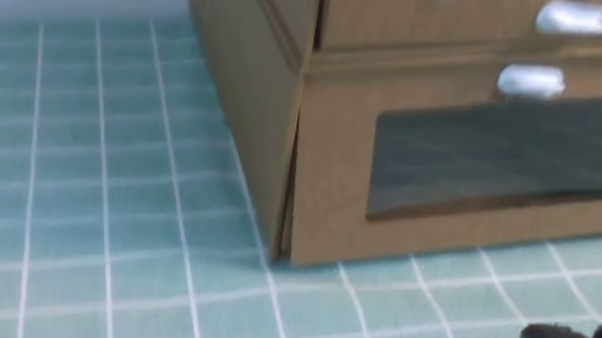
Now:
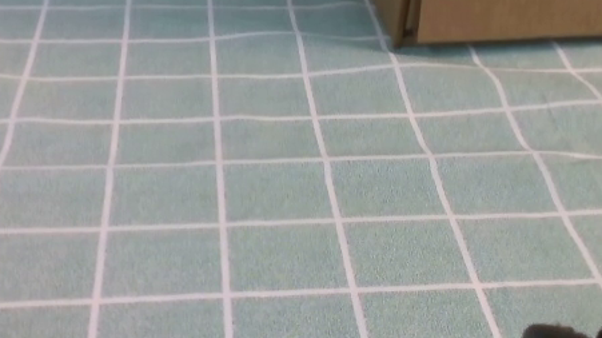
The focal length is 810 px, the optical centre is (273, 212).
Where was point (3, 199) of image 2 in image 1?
out of view
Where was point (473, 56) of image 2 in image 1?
[340, 271]
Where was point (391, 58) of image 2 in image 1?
[269, 279]
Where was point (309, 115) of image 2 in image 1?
out of view
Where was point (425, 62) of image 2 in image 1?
[298, 280]
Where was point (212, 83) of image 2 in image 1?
[107, 316]
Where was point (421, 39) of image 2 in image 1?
[294, 263]
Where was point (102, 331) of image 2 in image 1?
out of view
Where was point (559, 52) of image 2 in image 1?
[414, 264]
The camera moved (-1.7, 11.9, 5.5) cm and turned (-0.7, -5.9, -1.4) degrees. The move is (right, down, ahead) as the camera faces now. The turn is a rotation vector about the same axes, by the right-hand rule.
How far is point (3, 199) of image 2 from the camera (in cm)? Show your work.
In image 1: out of view, so can't triangulate
Depth ≈ 34.7 cm
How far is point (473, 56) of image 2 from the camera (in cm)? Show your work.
In image 1: (340, 271)
Lens distortion: small
Without the rotation = (340, 271) rotated by (0.7, 5.9, 1.4) degrees = (424, 264)
Shift in y = 264 − 56 = 208 px
Pixels from centre = 264 − 212 = 52 px
Depth = (focal length × move down − pixels from centre × move ahead) ÷ shift = (810 × 11.9 − 52 × 5.5) ÷ 208 = (9639 − 286) ÷ 208 = 9353 ÷ 208 = 45.0 cm
